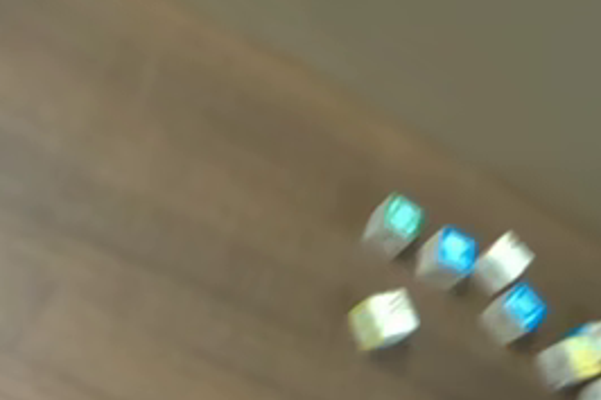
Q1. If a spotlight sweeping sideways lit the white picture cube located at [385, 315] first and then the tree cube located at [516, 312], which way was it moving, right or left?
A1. Right.

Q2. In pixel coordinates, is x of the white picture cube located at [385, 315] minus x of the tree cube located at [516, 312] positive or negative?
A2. Negative.

